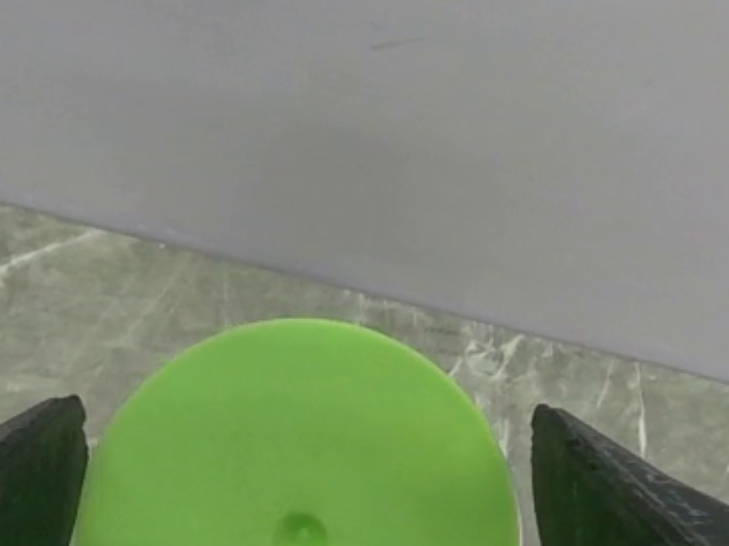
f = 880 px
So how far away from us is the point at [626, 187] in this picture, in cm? 40.8 cm
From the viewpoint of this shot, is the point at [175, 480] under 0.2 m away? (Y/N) Y
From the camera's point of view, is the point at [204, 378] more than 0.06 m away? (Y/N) Y
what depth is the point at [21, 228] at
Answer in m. 0.484 m
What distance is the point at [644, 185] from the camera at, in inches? 15.9 in
